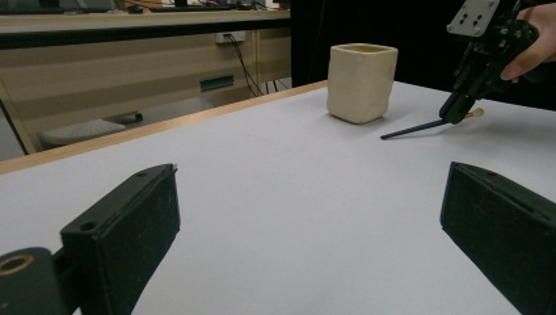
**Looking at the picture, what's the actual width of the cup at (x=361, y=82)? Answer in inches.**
3.9 in

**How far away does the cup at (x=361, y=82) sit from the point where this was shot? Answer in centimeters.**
40.6 cm

